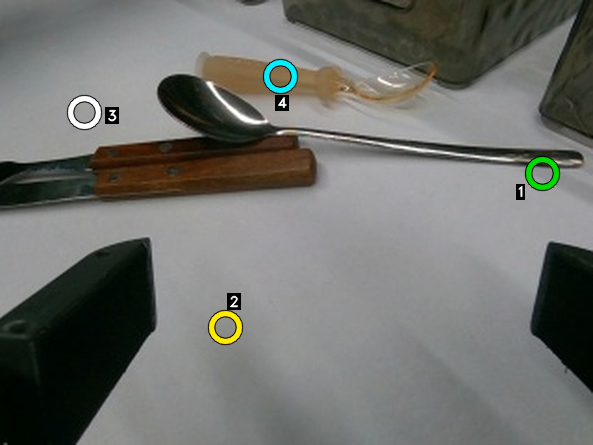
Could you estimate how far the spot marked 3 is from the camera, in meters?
0.236m
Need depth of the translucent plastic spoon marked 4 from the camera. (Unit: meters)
0.215m
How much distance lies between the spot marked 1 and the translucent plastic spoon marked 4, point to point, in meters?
0.134m
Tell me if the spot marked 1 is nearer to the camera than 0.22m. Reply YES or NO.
YES
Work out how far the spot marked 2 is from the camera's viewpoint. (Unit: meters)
0.136m
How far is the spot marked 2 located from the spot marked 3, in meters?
0.173m
